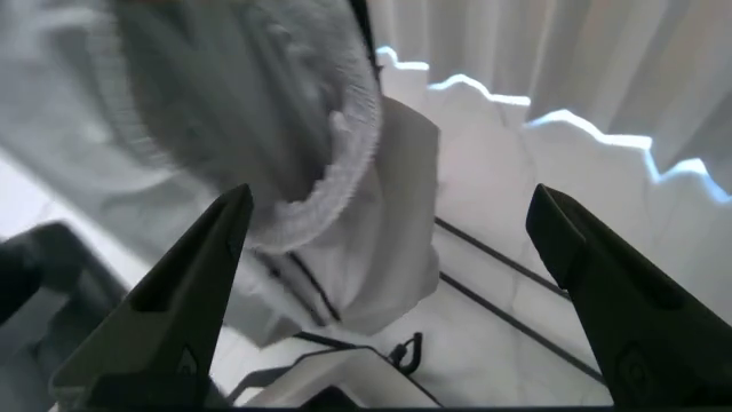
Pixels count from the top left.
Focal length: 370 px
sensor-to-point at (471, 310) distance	101.8cm
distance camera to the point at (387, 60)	160.5cm
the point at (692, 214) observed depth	103.9cm
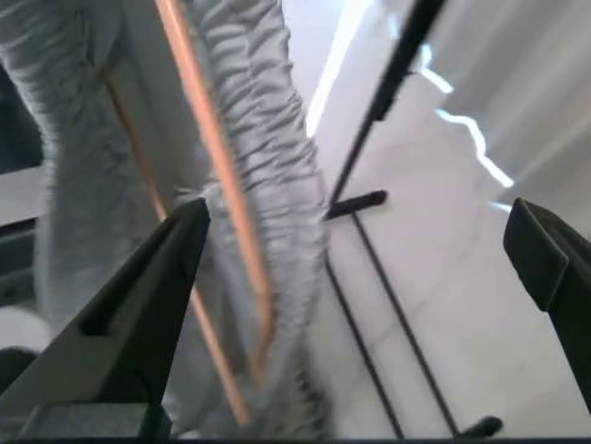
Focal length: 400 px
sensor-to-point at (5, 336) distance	32.7cm
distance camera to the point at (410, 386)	104.2cm
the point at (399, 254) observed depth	120.5cm
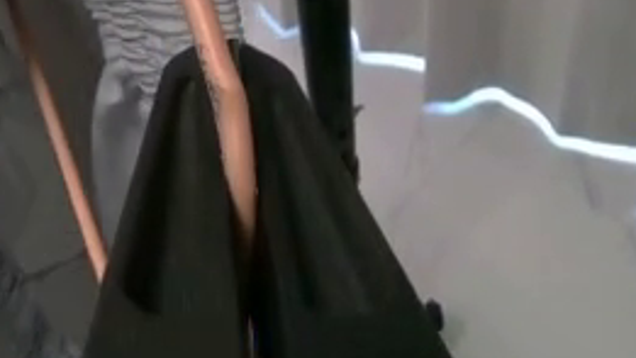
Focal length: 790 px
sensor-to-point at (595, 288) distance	134.3cm
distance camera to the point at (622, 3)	128.3cm
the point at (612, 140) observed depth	148.4cm
